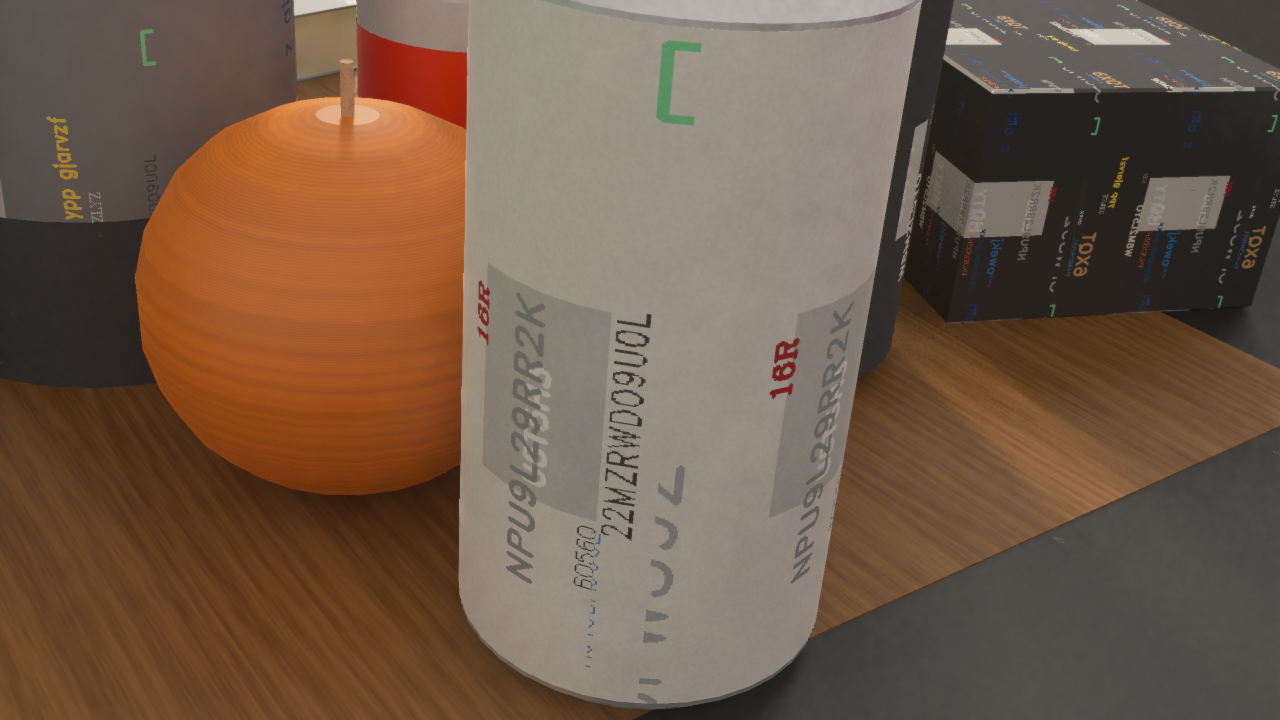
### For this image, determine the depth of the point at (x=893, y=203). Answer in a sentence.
The camera is separated from the point at (x=893, y=203) by 314 mm.

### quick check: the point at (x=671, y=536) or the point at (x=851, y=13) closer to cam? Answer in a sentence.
In this photo, of the point at (x=671, y=536) and the point at (x=851, y=13), the one closer to the camera is the point at (x=851, y=13).

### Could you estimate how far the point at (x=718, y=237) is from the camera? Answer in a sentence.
From the viewpoint of this photo, the point at (x=718, y=237) is 193 mm away.

